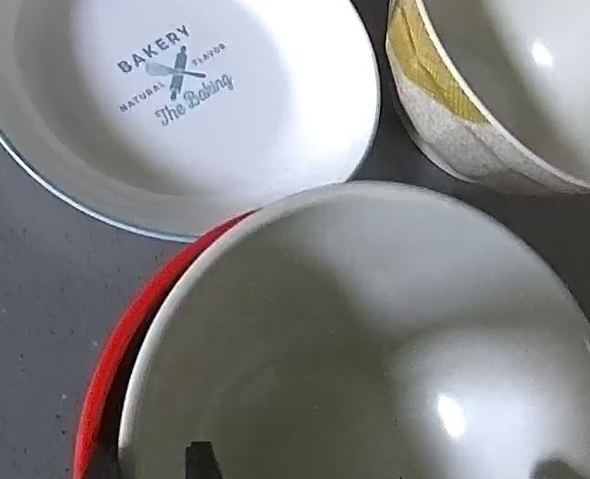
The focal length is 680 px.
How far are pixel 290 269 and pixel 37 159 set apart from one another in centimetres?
10.4

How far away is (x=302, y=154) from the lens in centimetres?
28.3

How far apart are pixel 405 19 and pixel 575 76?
126 mm

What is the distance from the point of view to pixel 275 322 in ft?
0.628

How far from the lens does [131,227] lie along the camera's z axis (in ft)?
0.753

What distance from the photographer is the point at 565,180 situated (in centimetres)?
25.9

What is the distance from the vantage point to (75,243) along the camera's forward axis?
0.827 feet

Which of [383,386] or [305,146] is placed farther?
[305,146]

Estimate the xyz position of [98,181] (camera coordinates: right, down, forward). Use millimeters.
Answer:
(-72, -22, 244)

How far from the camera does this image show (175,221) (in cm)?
24.3

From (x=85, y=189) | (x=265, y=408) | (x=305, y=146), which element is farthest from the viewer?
(x=305, y=146)

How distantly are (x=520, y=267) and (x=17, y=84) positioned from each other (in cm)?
19.0

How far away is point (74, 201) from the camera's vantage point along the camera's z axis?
223 mm

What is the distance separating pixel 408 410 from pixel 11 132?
0.166m

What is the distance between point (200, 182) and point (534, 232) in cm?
20.8

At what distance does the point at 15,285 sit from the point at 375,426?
0.140 metres

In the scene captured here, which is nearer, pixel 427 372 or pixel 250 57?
pixel 427 372

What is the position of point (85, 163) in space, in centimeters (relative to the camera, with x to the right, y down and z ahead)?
(-7.8, -3.0, 24.8)

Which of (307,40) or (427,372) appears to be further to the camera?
(307,40)

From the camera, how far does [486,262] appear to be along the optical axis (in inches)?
7.66

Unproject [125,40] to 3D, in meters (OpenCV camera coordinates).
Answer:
(-0.071, -0.087, 0.280)

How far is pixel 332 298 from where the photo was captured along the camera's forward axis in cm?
19.7

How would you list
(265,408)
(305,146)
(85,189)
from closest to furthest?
(265,408) < (85,189) < (305,146)
